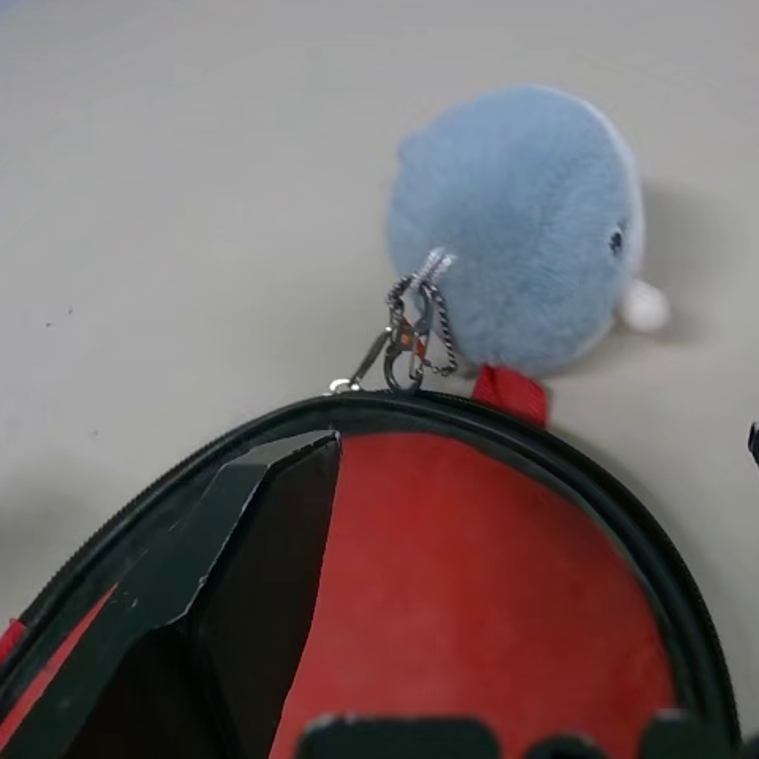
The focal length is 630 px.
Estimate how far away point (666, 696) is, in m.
0.132
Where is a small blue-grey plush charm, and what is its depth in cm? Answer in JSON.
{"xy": [519, 294], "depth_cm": 16.9}
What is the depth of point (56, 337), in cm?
25.9
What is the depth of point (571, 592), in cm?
14.9
